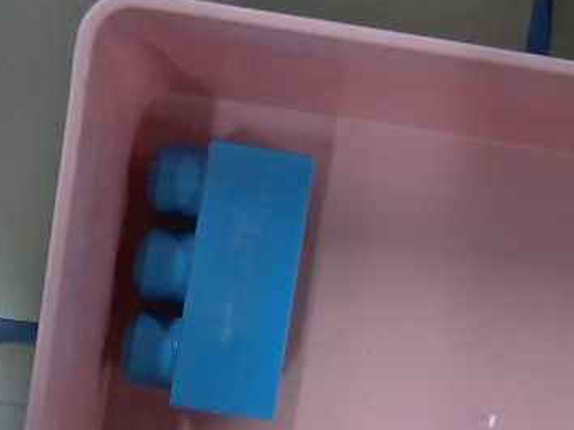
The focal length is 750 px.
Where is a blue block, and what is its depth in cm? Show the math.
Pixel: (231, 272)
Edges: (195, 408), (236, 143)
Size in pixels = √((236 - 195)² + (408 - 143)²) = 268 px
True size ≈ 9.4 cm
Depth = focal length · true size / size in pixels = 750 · 9.4 / 268 = 26.3 cm
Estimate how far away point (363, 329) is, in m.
0.299
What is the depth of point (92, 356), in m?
0.258
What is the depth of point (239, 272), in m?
0.262
